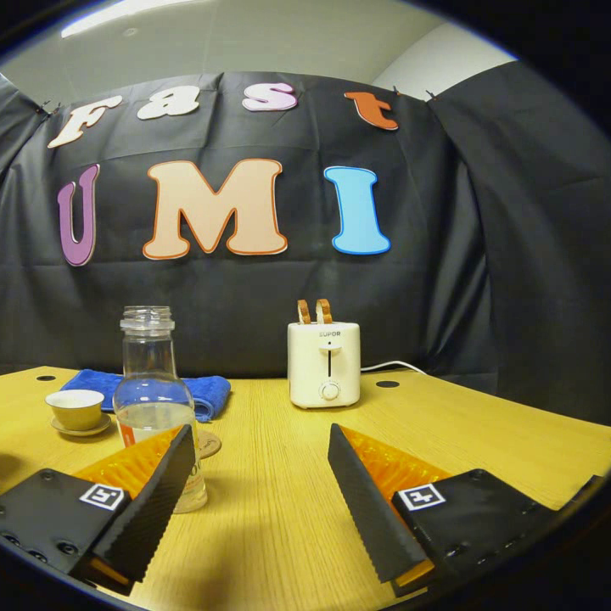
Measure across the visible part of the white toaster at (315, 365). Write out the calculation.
True size ≈ 13.2 cm
Edges: (287, 365), (361, 365)
Size in pixels = 361 - 287 = 74 px
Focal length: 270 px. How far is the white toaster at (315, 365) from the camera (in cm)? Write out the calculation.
Distance from the camera = focal length · true size / size in pixels = 270 · 13.2 / 74 = 48.2 cm
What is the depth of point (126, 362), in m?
0.17
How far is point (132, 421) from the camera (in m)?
0.16
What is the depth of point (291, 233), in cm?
66.5
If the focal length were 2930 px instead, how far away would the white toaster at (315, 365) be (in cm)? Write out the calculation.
Distance from the camera = focal length · true size / size in pixels = 2930 · 13.2 / 74 = 522.6 cm
